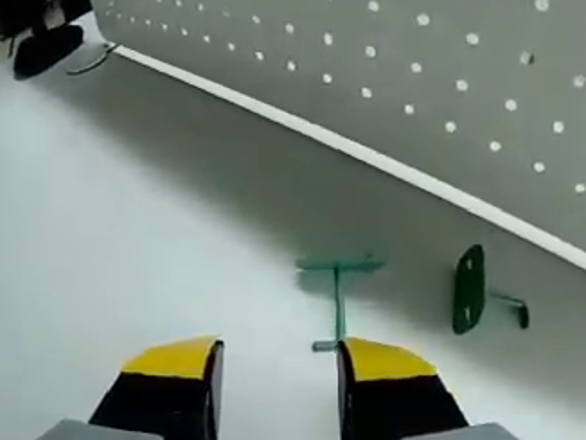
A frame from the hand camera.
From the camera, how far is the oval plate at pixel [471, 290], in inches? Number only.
6
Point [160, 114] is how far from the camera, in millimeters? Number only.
274
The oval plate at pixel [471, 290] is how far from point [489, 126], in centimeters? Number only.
8
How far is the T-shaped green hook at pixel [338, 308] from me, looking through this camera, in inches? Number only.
7
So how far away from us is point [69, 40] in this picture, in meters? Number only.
0.36
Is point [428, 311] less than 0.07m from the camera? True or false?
false
